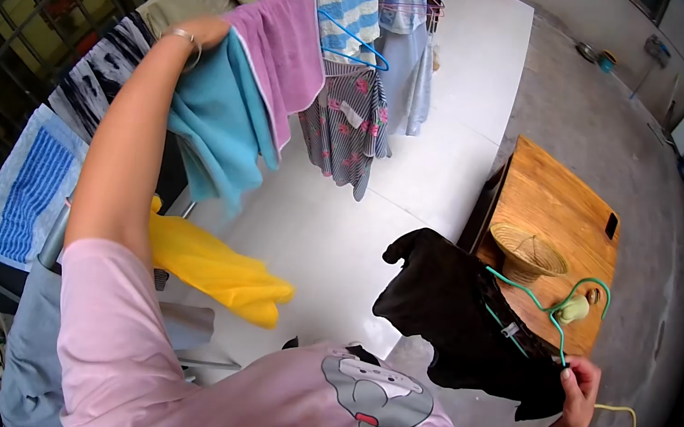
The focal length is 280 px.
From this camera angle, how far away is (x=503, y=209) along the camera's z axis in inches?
46.23

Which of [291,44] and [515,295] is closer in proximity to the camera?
[291,44]

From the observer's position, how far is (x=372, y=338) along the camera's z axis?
1.592 meters

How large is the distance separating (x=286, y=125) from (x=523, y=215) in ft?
3.818

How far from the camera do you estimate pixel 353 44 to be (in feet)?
2.324

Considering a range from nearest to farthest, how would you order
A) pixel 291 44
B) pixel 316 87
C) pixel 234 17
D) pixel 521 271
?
pixel 234 17
pixel 291 44
pixel 316 87
pixel 521 271

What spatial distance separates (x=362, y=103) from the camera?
691 mm

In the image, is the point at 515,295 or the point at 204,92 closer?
the point at 204,92

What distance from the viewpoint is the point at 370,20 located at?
0.693 m

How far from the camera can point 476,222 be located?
4.740ft

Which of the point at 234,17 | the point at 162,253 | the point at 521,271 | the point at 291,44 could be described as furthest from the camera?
the point at 521,271

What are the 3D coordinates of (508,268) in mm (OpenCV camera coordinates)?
(714, 236, 1040)

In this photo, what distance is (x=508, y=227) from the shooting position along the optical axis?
3.647 ft

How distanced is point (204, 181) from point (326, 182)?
1.153 m

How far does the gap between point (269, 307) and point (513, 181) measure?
1232 mm

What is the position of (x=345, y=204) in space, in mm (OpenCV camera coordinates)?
(19, -54, 1627)

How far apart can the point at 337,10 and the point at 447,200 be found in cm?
144.0

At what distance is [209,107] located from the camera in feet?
1.255

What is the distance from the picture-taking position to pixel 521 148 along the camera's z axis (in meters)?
1.236

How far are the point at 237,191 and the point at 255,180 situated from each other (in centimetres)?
5.2

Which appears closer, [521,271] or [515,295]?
[521,271]

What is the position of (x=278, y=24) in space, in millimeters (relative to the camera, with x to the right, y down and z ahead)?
(-108, -342, 415)

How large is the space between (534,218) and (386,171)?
0.939 meters
